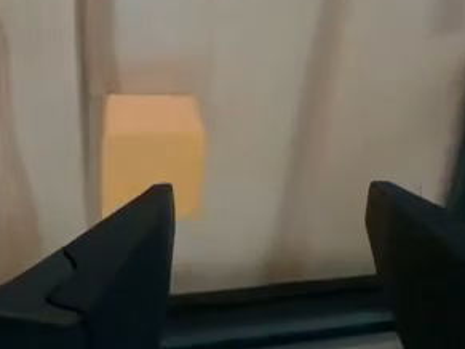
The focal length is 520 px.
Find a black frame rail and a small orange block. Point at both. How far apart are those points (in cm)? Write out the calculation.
Black frame rail: at (347, 303), depth ≈ 21.8 cm
Small orange block: at (151, 151), depth ≈ 15.2 cm
Difference in the image plane ≈ 10.0 cm
Depth difference = 21.8 - 15.2 = 6.6 cm
Distance = √(difference in the image plane² + depth difference²) = √(10.0² + 6.6²) = 12.0 cm
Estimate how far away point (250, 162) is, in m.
0.192
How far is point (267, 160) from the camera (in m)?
0.193
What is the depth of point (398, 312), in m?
0.090
